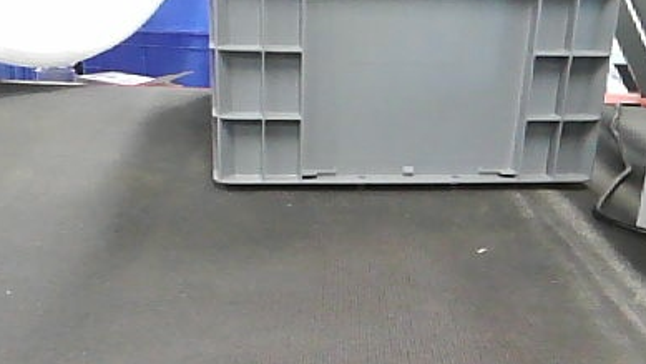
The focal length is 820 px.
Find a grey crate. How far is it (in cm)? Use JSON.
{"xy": [374, 63], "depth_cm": 79.1}
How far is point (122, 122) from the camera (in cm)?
108.8
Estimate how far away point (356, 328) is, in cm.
53.5
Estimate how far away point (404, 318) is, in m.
0.551
